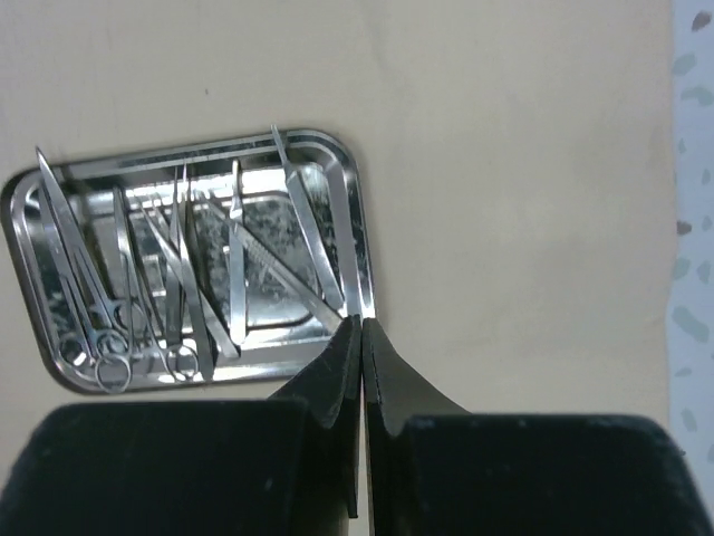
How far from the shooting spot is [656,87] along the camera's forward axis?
0.259m

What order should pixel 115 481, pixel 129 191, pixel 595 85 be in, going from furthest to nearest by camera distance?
pixel 129 191
pixel 595 85
pixel 115 481

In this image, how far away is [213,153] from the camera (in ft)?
0.922

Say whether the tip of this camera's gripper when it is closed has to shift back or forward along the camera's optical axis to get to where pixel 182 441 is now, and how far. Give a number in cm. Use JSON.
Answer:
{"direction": "back", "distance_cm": 11.7}

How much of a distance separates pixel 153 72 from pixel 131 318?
0.538 feet

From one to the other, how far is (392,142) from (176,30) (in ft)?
0.490

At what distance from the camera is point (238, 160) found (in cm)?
28.1

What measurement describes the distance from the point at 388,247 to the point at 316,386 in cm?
21.1

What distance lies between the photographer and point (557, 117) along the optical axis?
267 mm

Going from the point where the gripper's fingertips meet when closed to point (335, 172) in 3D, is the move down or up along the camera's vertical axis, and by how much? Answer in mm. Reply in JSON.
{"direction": "up", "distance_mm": 83}

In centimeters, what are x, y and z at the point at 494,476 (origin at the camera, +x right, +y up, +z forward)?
(0.9, -1.4, 3.1)

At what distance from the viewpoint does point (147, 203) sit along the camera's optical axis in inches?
11.47

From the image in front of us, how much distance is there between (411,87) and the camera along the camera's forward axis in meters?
0.267

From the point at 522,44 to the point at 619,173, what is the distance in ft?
0.327

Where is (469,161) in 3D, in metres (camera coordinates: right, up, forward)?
(0.065, 0.071, 0.276)

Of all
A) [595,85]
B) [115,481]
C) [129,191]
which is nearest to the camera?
[115,481]

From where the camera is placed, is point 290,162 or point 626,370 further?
point 626,370

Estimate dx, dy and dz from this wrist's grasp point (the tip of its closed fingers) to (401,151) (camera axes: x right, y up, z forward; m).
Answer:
(0.023, 0.096, 0.127)

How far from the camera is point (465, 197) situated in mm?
281

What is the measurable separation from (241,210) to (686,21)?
0.947 feet

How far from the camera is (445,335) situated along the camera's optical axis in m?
0.303

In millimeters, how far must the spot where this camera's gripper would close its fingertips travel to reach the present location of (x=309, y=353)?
167

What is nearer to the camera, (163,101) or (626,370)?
(163,101)

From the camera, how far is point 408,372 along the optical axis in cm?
9.5

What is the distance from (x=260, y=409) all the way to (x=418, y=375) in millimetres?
64

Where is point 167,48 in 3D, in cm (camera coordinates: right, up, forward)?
(-12.3, 14.1, 27.0)

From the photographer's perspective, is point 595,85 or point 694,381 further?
point 694,381
